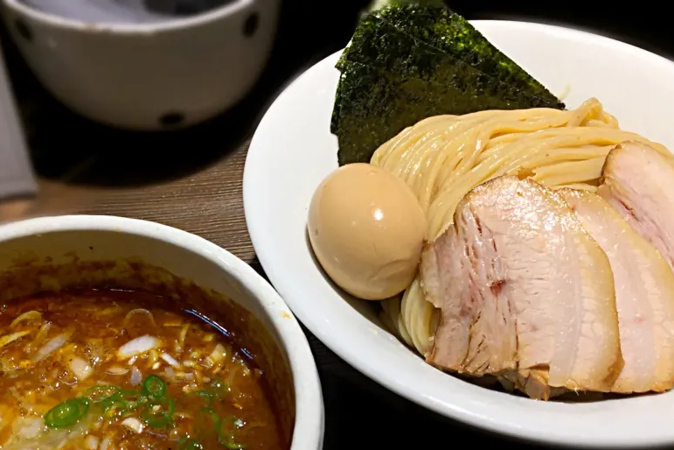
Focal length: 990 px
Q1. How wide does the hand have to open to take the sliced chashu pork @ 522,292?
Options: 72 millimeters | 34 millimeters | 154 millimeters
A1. 72 millimeters

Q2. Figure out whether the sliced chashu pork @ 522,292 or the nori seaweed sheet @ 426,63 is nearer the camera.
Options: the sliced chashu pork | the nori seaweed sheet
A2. the sliced chashu pork

